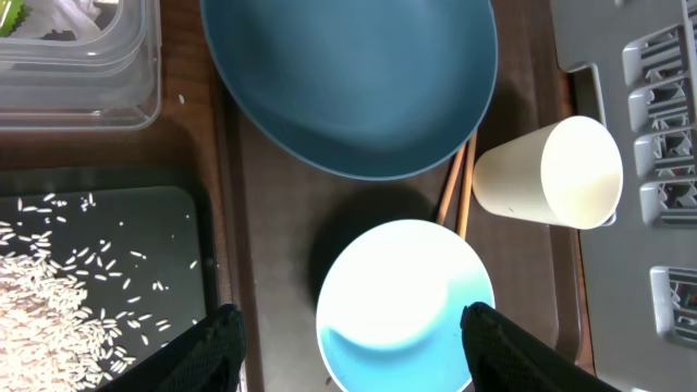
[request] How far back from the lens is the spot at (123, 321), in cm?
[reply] 21cm.
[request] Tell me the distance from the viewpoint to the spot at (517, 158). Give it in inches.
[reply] 10in.
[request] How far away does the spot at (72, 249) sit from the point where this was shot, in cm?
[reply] 20cm.
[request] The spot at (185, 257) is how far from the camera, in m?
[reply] 0.22m.
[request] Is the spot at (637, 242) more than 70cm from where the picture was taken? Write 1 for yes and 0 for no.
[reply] 0
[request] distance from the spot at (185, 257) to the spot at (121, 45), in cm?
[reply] 14cm.
